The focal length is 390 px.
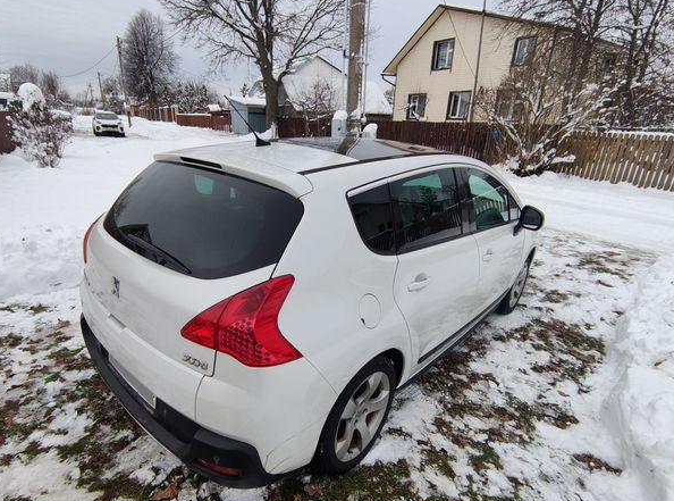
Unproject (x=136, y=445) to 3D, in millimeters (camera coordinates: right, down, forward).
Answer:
(-1205, 1172, 2216)

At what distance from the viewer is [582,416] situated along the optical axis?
2909 millimetres

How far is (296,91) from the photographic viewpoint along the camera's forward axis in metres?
31.0

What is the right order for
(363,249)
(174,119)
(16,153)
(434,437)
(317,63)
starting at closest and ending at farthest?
1. (363,249)
2. (434,437)
3. (16,153)
4. (317,63)
5. (174,119)

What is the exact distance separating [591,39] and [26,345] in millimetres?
21552

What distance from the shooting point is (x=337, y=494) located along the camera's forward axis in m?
2.06

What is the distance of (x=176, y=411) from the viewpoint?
1671 mm

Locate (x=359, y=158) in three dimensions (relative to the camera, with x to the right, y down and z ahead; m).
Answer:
(0.12, -0.54, 2.36)

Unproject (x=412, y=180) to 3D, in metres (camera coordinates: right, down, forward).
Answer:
(0.46, -0.44, 2.52)

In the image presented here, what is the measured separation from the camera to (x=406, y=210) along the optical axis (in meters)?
2.40

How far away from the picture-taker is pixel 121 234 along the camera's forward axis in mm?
2103

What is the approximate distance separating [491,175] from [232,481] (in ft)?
10.2

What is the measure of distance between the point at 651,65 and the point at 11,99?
24.8 meters

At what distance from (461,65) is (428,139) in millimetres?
10427

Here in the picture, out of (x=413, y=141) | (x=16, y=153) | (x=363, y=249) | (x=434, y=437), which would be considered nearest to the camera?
(x=363, y=249)

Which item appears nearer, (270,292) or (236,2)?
(270,292)

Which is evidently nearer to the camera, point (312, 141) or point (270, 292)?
point (270, 292)

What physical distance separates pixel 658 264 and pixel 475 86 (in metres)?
20.2

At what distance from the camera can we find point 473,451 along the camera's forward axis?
2485 mm

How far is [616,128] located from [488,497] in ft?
65.0

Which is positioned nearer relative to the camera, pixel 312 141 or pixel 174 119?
pixel 312 141

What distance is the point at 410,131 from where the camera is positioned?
58.4 feet

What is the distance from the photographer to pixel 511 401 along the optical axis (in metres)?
3.00
